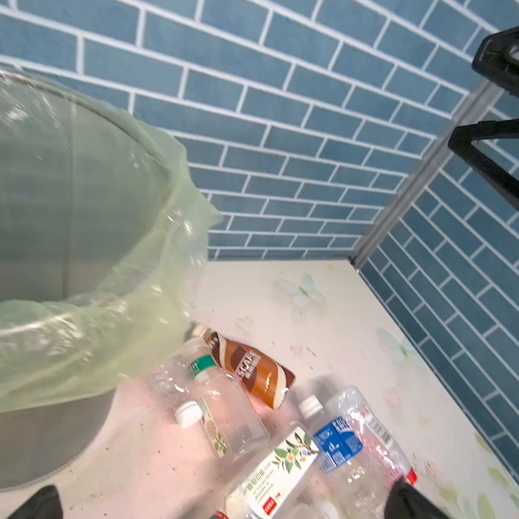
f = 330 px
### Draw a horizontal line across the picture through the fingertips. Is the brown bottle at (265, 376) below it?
No.

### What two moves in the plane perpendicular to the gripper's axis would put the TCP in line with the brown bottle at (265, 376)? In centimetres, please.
Shift 6.6 centimetres right and 20.5 centimetres down.

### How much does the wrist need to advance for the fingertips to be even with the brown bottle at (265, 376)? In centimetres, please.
It's 31.5 centimetres.

